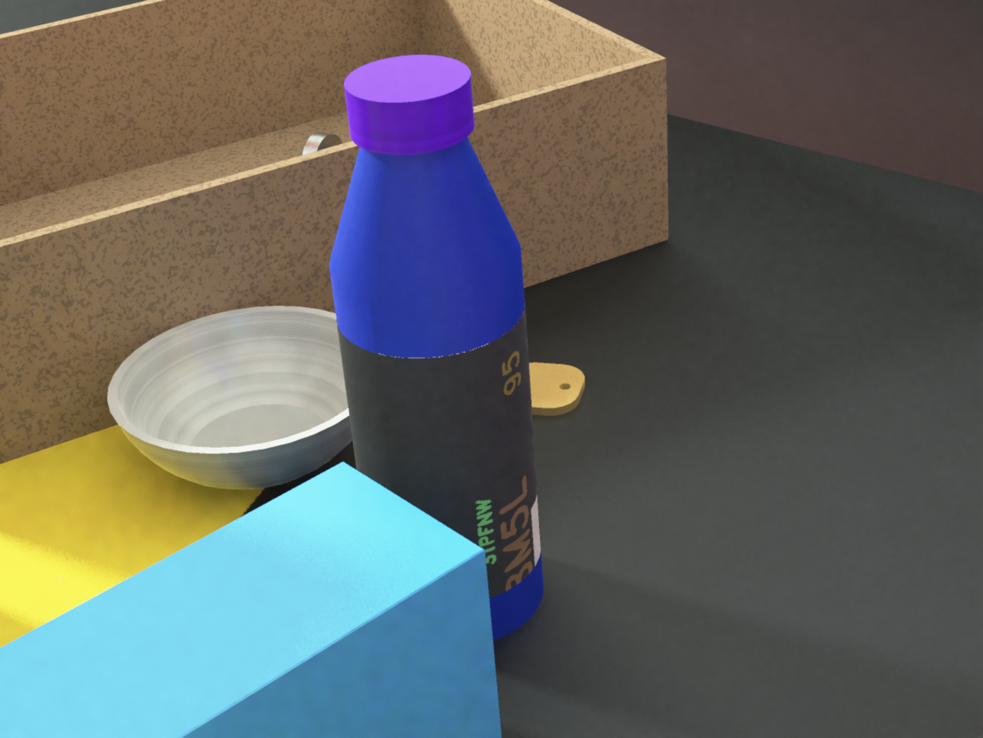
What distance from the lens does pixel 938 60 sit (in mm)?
787

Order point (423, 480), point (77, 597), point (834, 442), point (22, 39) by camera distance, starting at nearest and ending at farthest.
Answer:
point (423, 480), point (77, 597), point (834, 442), point (22, 39)

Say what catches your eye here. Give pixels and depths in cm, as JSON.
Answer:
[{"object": "bottle", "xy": [437, 323], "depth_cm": 39.1}]

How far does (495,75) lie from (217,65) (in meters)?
0.124

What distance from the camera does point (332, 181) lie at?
553mm

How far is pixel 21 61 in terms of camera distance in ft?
2.233

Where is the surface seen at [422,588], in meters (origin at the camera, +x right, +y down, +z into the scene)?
(-0.015, 0.048, 0.356)

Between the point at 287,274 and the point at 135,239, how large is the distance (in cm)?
5.7

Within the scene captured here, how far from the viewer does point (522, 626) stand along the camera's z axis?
1.474 ft

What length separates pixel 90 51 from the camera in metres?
0.693

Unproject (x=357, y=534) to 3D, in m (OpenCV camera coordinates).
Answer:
(-0.031, 0.038, 0.374)

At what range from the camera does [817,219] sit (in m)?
0.647

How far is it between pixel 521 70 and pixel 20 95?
0.212 meters

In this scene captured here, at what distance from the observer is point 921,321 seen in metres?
0.574

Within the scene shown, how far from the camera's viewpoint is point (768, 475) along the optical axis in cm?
50.2

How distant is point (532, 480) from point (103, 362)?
0.177m

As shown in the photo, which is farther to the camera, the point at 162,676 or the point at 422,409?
the point at 422,409

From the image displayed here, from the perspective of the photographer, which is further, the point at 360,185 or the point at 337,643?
the point at 360,185
